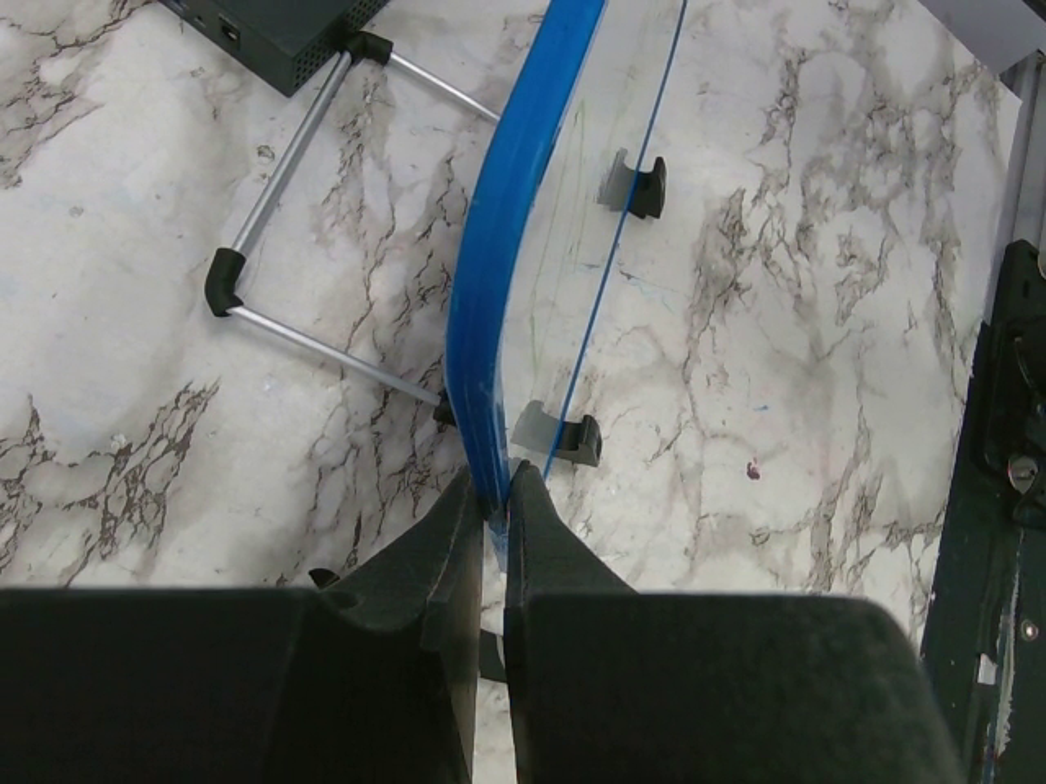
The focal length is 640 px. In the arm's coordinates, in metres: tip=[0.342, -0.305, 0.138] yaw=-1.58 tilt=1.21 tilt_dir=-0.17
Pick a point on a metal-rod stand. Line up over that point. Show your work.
Metal-rod stand: at (365, 44)
Where the gripper would land: (399, 530)
Error right in the image ≈ -0.032 m
Error up in the image ≈ 0.216 m
Image right, in the arm's axes = (cos(yaw), sin(yaw)) = (cos(-1.58), sin(-1.58)) = (-0.009, -1.000)
Image up, in the arm's axes = (-sin(yaw), cos(yaw)) = (1.000, -0.009)
Move = error right × image right + error up × image up = -0.032 × (-0.009, -1.000) + 0.216 × (1.000, -0.009) = (0.216, 0.030) m
Target = tip + move = (0.342, -0.305) + (0.216, 0.030) = (0.558, -0.275) m
Distance to move = √(0.216² + 0.030²) = 0.218 m
Already lined up (within 0.02 m)? 0.218 ≥ 0.02, so no
